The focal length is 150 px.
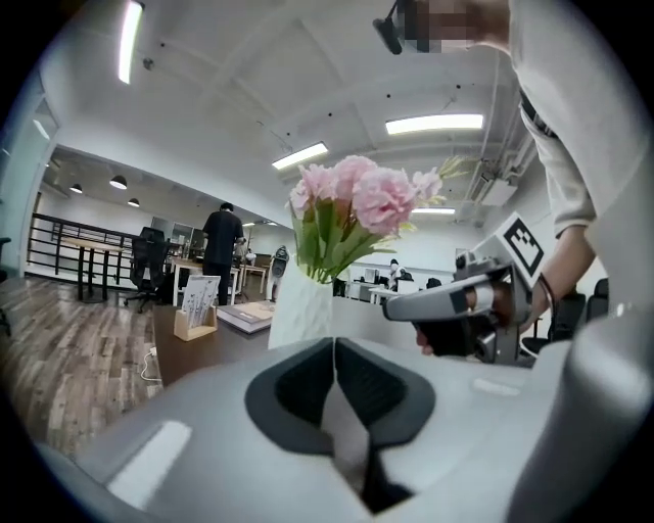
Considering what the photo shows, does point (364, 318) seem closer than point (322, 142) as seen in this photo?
Yes

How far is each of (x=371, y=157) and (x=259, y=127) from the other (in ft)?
7.890

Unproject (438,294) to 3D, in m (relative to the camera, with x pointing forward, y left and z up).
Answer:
(0.118, -0.096, -0.030)

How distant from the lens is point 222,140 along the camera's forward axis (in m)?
2.467

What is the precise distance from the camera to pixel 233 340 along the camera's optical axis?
30.4cm

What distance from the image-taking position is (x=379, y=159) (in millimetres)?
2701

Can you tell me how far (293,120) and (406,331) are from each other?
11.580 ft

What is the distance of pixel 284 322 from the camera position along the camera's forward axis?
0.494 feet

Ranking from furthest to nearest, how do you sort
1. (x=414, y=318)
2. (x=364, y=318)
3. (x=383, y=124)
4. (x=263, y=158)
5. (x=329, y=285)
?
(x=263, y=158) → (x=383, y=124) → (x=364, y=318) → (x=329, y=285) → (x=414, y=318)

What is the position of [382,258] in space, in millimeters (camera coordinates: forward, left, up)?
(5045, -1777, 60)

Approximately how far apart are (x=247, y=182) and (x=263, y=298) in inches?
114.35

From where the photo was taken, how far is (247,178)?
10.639 feet

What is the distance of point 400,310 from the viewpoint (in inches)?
5.22

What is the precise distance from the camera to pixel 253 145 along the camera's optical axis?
2.880 m

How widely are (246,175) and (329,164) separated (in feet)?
6.609

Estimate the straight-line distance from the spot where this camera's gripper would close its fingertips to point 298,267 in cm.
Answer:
8.4

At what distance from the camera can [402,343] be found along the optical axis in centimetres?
42.5

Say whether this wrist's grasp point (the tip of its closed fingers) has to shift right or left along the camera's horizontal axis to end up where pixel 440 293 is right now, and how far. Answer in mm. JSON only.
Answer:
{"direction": "right", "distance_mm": 89}

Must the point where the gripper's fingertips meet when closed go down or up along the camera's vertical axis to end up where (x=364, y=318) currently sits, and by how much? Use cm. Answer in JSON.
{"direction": "down", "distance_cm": 22.3}

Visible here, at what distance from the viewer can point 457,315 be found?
0.107 m

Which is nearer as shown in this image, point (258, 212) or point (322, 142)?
point (322, 142)

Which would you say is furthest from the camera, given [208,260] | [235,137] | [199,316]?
[235,137]

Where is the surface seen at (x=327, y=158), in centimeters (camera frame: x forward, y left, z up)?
(321.8, 5.9, 238.5)

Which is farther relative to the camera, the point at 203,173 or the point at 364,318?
the point at 203,173

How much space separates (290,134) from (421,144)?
2.554m

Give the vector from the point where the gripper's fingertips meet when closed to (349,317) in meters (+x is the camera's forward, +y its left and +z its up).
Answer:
(0.594, -0.087, -0.215)

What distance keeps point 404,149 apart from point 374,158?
0.616 metres
